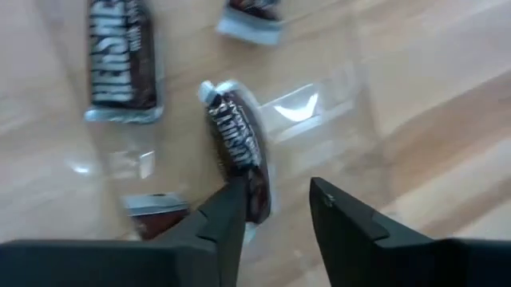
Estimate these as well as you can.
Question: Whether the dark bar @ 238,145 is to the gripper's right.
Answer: No

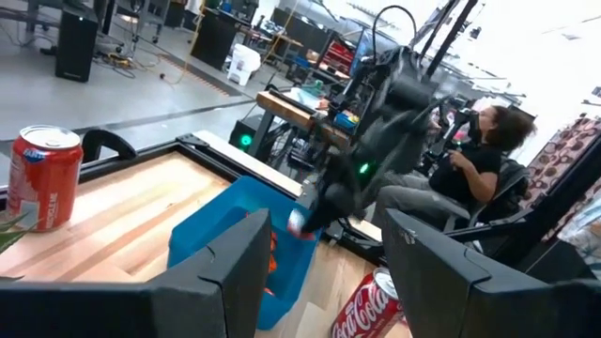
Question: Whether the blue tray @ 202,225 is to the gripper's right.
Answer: No

